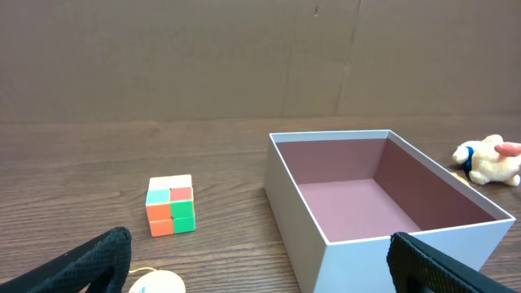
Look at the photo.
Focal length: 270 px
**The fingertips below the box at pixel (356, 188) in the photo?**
Yes

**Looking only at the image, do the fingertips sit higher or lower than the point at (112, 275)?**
Higher

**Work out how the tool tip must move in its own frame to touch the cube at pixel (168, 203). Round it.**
Left 10 cm, down 11 cm, forward 16 cm

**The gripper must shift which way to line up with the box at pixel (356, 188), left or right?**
Right

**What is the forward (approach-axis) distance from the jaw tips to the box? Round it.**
27 cm

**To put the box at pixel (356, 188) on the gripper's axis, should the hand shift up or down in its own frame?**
Down

